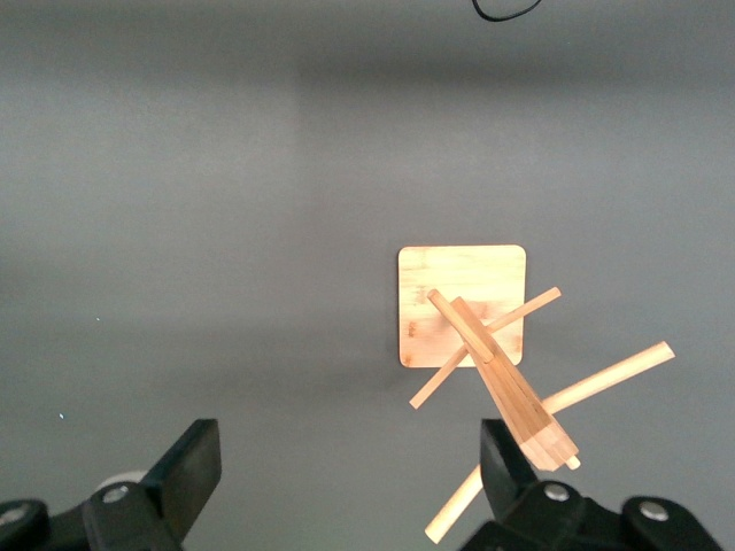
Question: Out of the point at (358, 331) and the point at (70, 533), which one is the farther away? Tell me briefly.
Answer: The point at (358, 331) is the more distant one.

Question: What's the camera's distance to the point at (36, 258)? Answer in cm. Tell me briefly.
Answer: Looks like 58.8 cm.

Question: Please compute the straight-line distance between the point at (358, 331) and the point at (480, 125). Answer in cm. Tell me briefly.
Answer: Roughly 30.2 cm in a straight line.

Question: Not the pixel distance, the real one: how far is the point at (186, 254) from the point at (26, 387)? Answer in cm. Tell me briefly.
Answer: 30.7 cm or so.

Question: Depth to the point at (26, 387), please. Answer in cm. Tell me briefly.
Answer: About 61.9 cm.

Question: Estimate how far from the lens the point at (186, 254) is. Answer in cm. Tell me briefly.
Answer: 58.1 cm.

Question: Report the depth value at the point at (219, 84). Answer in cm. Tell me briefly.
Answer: The camera is 54.4 cm from the point at (219, 84).

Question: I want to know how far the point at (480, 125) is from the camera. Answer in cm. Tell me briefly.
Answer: The camera is 54.3 cm from the point at (480, 125).

